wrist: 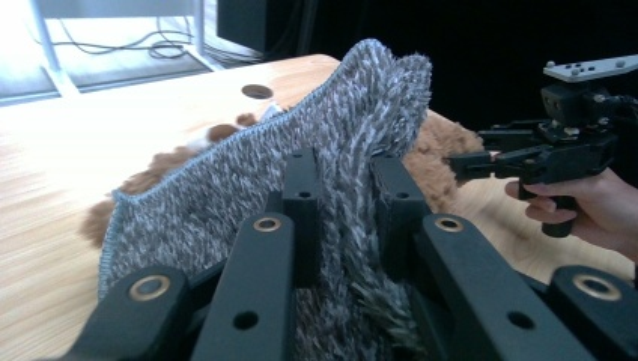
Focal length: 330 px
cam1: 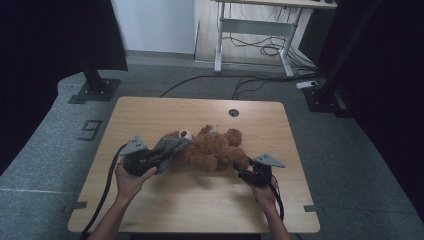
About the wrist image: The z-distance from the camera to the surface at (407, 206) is 3.2 inches.
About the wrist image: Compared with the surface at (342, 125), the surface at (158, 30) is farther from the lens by 76.1 inches.
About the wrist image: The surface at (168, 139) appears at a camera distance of 14.8 inches.
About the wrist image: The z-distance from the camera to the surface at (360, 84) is 5.2 inches.
